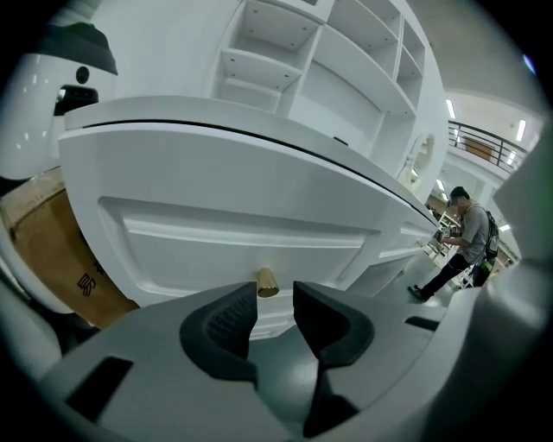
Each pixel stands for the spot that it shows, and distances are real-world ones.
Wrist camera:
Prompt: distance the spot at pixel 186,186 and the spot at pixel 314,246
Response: About 12.7 cm, straight-line.

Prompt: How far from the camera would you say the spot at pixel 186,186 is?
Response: The depth is 7.4 cm.

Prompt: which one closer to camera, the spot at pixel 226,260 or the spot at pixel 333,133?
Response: The spot at pixel 226,260 is in front.

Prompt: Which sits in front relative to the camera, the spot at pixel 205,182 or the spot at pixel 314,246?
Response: The closer one is the spot at pixel 205,182.

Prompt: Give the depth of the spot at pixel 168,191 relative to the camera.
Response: It's roughly 7.2 cm from the lens.

